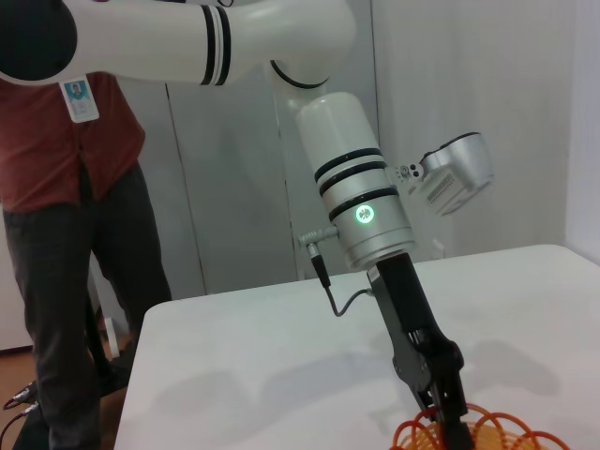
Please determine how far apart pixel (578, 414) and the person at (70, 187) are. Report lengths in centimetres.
distance from pixel (578, 414) to the person at (70, 187) is roughly 100.9 cm
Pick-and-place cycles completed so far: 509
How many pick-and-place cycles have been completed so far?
A total of 509 pick-and-place cycles have been completed so far.
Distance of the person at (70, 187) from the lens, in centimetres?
The camera is separated from the person at (70, 187) by 116.5 cm.
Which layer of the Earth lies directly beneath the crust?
The mantle
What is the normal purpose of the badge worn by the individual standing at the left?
Identifying the wearer
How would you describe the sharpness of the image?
Somewhat soft, with little fine detail
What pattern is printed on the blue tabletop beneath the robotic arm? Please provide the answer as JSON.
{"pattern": null, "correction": "The tabletop is plain white, not blue, and no printed pattern is visible on it."}
